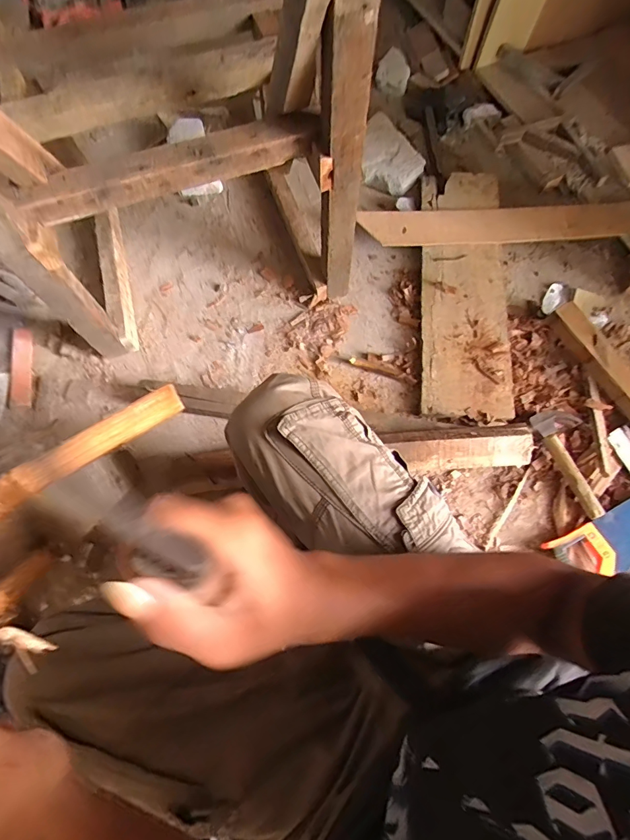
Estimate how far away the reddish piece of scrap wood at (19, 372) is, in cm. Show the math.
Opposite edges: (21, 328), (21, 407)
Actual size ≈ 17.2 cm
Size in the image = 407 − 328 = 79 px
Focal length ≈ 420 px
Distance from the camera = focal length × actual size ÷ size in the image = 420 × 17.2 ÷ 79 = 91.4 cm
